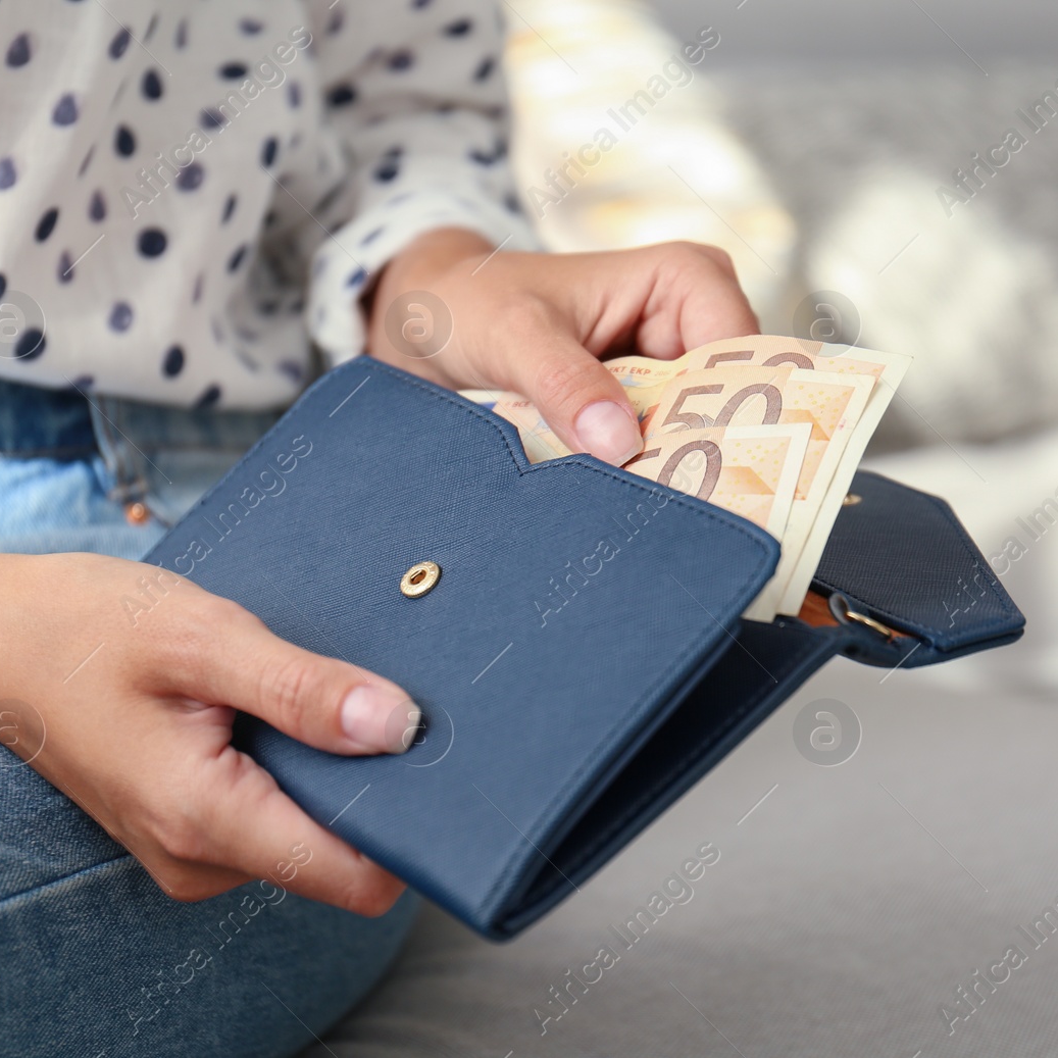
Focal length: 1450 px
**Camera-to-navy blue wallet at (539, 625) range? I need it in centimetres. Tell me briefly.**
31.1 centimeters or so.

**So is the sofa cushion at (1050, 236) further from the camera than 40 centimeters, would you say? (yes/no)**
yes

**distance from camera to the point at (651, 447)? I need it in centimetres. Tell me briefly.**
Roughly 37.0 centimeters from the viewpoint.

**Tell me how far into the scene the point at (485, 798) sits, measured from the camera. I need it in centimetres. Tell me briefly.**
Depth: 28.9 centimeters.

**closer one? the point at (177, 165) / the point at (413, 704)
Tell me briefly.**
The point at (413, 704) is the nearer one.

